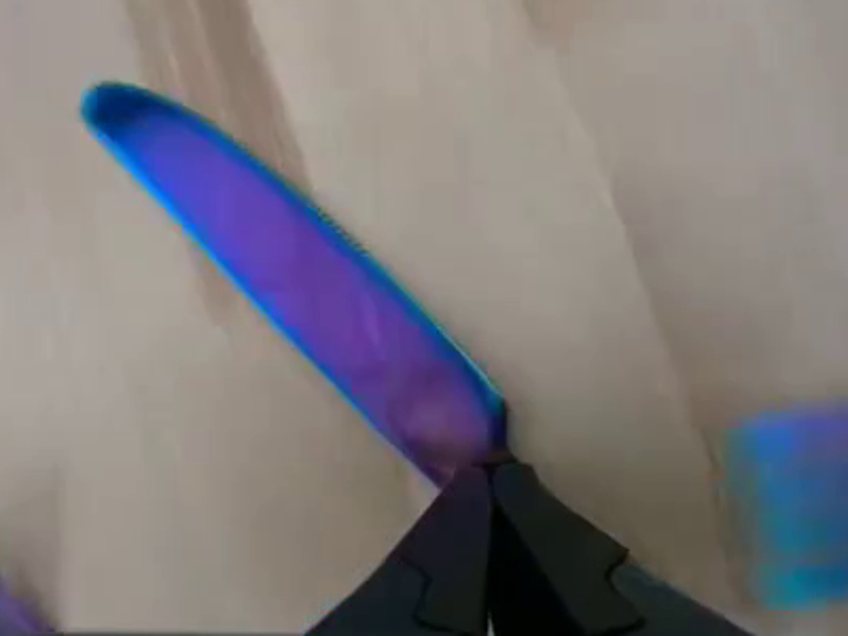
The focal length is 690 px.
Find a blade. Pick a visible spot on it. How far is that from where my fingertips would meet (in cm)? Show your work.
Where the fingertips would meet: pixel (489, 489), depth ≈ 10.9 cm
Blade: pixel (283, 274), depth ≈ 10.7 cm
Ahead = object depth − fingertip depth = 10.7 − 10.9 = -0.2 cm
Right of the fingertips ≈ -3.2 cm
Down from the fingertips ≈ -3.4 cm
Straight-line distance = √(ahead² + right² + down²) = √((-0.2)² + (-3.2)² + (-3.4)²) = 4.7 cm
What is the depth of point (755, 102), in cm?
9.4
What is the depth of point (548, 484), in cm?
10.3
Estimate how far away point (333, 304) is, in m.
0.11
